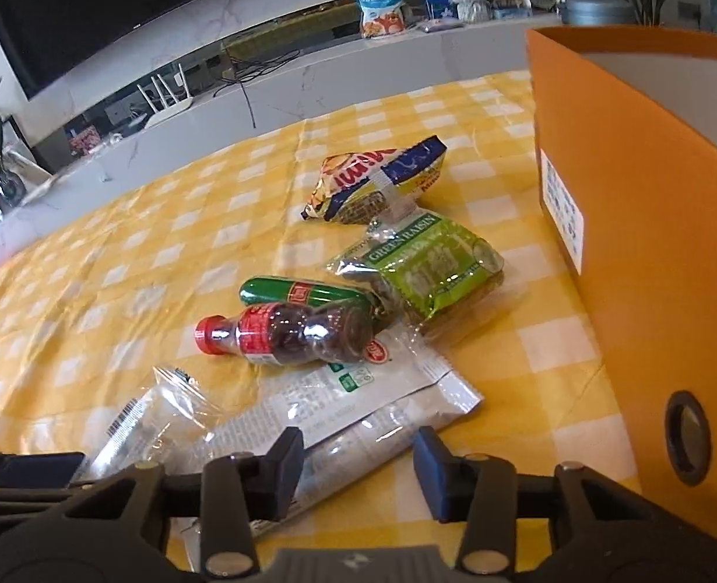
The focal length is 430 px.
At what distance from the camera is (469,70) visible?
54.83 inches

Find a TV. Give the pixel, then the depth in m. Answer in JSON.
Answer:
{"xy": [121, 0], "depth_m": 1.189}

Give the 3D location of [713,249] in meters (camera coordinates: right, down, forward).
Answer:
(0.078, -0.012, 0.073)

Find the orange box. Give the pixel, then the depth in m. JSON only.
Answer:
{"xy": [686, 268], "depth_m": 0.087}

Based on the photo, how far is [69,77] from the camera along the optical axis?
1.420m

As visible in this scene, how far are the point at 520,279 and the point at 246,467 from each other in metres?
0.174

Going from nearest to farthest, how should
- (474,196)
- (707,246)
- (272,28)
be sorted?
(707,246), (474,196), (272,28)

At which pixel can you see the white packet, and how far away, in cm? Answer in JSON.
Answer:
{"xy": [343, 414], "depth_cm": 17.6}

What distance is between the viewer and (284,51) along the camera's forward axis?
154.4 centimetres

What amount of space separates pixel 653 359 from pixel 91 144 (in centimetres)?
214.0

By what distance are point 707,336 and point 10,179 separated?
2295 millimetres

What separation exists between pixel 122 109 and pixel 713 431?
203.1 centimetres

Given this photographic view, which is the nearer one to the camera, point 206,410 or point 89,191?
point 206,410

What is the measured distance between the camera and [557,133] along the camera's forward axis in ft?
0.592

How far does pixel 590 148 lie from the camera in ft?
0.466

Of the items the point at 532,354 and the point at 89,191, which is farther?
the point at 89,191

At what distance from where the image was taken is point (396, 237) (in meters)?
0.212

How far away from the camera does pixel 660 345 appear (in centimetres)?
10.8

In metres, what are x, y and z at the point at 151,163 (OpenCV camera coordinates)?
(-0.788, -0.507, 1.502)

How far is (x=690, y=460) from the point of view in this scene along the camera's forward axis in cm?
9.0
